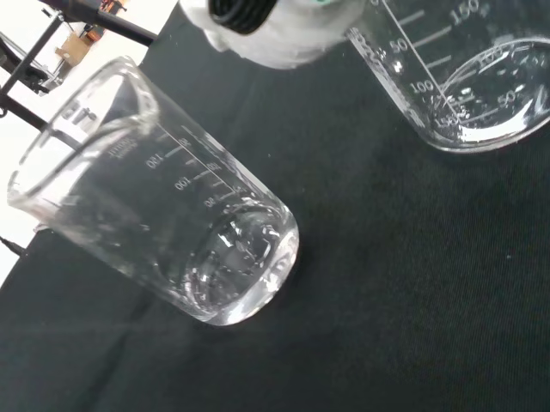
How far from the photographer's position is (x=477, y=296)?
16.0 centimetres

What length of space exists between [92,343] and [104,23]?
1.577ft

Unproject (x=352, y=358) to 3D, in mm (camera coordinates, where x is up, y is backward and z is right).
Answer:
(-51, -176, 25)

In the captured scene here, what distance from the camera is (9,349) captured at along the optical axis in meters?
0.355

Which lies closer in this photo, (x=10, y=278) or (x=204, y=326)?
(x=204, y=326)

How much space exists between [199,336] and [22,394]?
0.143 metres

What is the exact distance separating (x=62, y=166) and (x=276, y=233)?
3.58 inches

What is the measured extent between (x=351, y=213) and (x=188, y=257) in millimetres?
69

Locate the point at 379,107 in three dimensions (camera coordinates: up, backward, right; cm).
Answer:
(4.7, -25.1, 4.9)

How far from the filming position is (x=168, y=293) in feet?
0.690

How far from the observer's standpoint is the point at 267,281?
0.217 m

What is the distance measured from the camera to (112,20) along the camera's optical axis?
2.132 ft

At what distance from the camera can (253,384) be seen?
197 millimetres

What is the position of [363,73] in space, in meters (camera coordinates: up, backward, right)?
(0.071, -0.279, 0.045)

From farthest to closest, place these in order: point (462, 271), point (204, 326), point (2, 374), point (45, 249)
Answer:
point (45, 249) → point (2, 374) → point (204, 326) → point (462, 271)

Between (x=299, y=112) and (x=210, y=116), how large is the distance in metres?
0.102

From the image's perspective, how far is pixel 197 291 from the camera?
0.212 metres

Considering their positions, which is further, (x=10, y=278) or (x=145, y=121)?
(x=10, y=278)

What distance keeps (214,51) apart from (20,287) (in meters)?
0.252

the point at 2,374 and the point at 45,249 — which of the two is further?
the point at 45,249

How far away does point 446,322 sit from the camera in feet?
0.531

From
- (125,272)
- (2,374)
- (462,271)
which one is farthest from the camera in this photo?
(2,374)

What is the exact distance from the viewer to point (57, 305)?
0.350 metres
